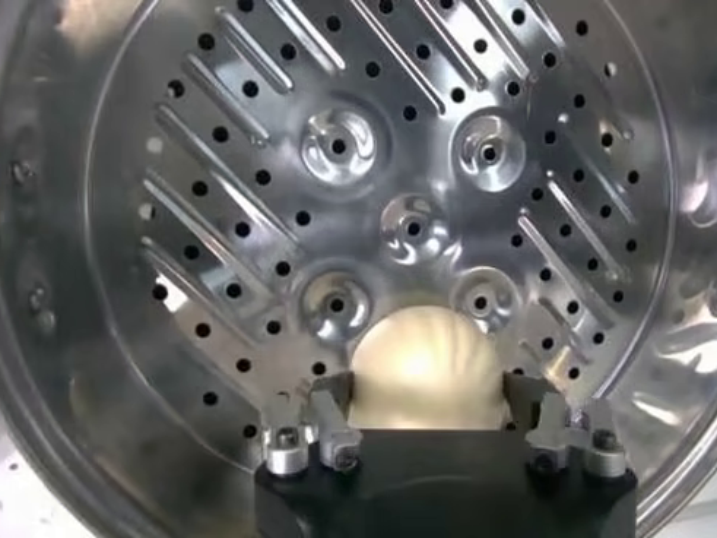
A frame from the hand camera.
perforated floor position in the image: x=199, y=190
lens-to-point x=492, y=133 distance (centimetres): 22
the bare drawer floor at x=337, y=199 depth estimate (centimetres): not in view
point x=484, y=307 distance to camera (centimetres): 24
